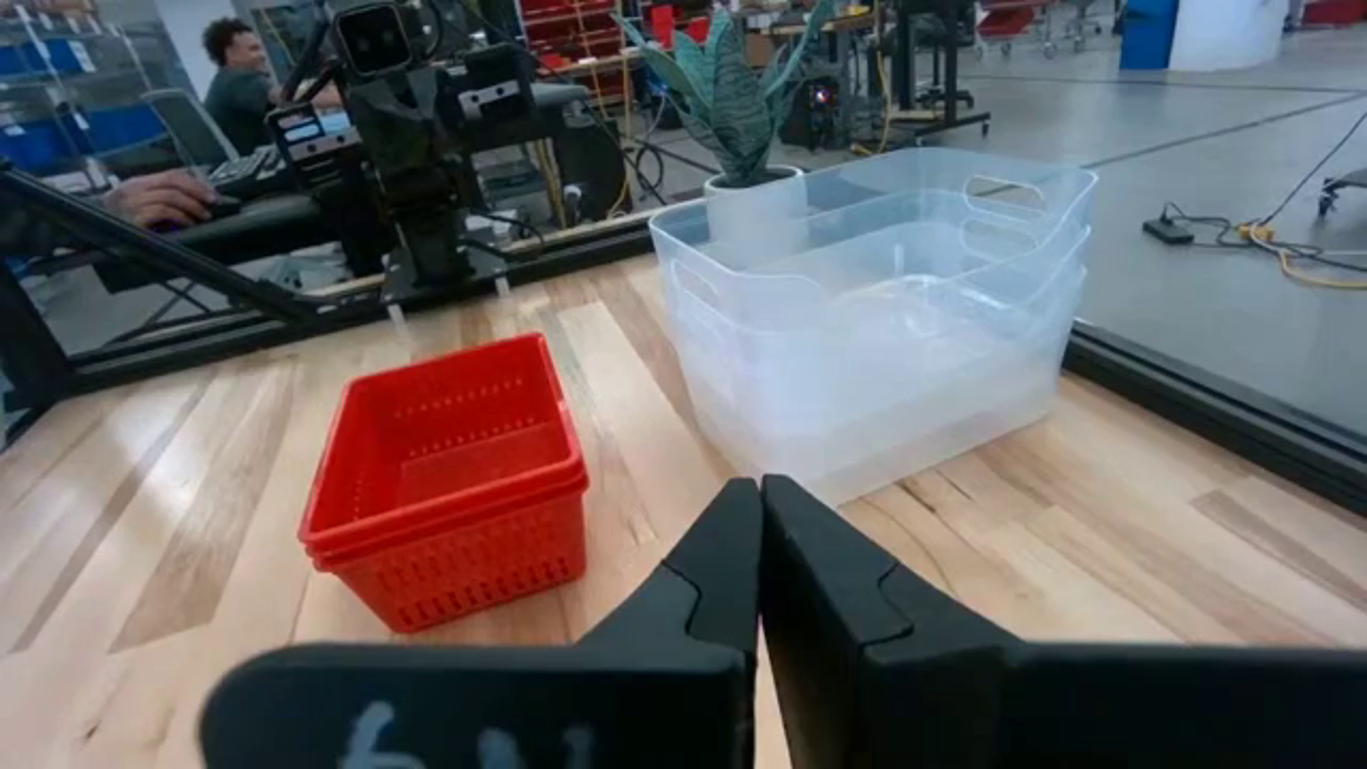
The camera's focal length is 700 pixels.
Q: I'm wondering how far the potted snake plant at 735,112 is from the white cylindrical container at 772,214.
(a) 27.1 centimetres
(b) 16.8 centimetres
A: a
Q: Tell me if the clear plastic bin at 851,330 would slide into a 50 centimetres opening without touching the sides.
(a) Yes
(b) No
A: a
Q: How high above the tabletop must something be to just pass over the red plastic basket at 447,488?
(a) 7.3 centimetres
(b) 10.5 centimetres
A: a
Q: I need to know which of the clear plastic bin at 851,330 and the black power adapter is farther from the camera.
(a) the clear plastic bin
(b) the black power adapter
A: b
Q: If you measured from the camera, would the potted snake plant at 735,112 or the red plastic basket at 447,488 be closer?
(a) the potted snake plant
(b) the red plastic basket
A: b
